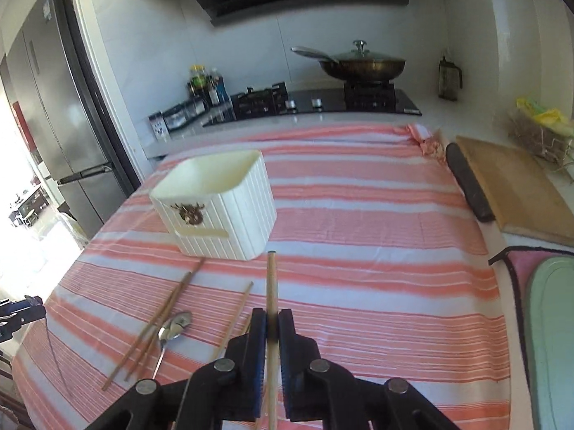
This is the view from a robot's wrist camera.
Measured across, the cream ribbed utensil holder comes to one hundred seventy-nine millimetres.
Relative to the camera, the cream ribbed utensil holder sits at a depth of three hundred eleven millimetres.
